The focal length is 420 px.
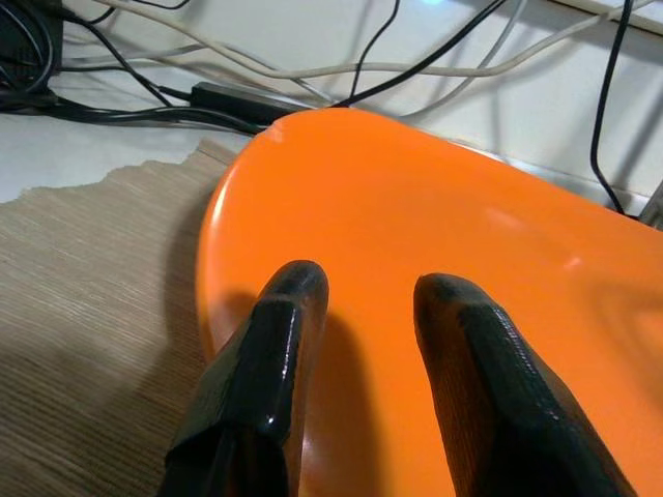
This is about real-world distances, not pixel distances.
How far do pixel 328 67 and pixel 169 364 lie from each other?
1.367 ft

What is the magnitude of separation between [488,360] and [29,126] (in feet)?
1.16

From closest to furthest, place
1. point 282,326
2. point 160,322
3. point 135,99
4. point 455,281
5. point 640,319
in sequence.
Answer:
point 282,326, point 455,281, point 160,322, point 640,319, point 135,99

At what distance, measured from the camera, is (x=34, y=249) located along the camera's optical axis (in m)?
0.16

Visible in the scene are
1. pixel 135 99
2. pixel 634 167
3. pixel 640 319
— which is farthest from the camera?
pixel 634 167

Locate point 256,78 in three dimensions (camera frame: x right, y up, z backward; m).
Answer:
(-0.087, 0.192, -0.477)

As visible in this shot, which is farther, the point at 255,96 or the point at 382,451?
the point at 255,96

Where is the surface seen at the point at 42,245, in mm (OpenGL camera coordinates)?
(-110, 1, -159)

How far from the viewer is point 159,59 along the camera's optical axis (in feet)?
1.55

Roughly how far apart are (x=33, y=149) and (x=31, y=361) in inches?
8.28

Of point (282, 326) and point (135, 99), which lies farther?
point (135, 99)

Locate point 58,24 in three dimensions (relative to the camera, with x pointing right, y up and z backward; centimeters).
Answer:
(-28.1, 22.9, -43.3)

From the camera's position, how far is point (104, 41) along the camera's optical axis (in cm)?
42.9

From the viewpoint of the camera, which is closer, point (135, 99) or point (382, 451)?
point (382, 451)

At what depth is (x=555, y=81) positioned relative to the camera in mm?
482

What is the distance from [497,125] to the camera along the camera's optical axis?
51.2cm

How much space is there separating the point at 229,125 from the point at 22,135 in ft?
0.60

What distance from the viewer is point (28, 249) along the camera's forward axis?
0.511 ft

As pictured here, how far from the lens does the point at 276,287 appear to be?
85 millimetres

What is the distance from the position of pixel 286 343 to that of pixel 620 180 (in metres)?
0.61

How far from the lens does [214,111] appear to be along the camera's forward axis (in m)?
0.42

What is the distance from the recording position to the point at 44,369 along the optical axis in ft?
0.38

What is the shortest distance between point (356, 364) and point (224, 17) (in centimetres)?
46.5
